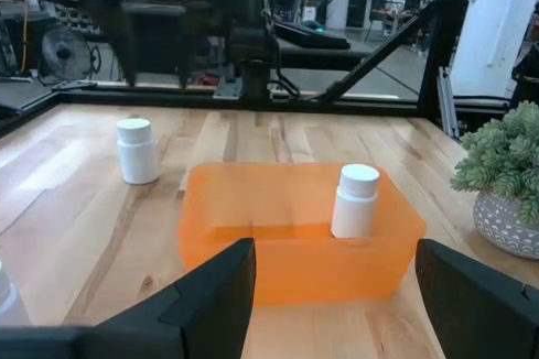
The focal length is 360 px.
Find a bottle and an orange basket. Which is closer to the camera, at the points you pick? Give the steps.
Bottle: at (357, 189), depth ≈ 32.6 cm
Orange basket: at (263, 200), depth ≈ 36.0 cm
Compare the depths: 32.6 < 36.0
Closer: bottle
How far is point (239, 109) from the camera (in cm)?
69.8
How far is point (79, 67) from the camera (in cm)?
338.3
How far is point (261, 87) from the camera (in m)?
0.708
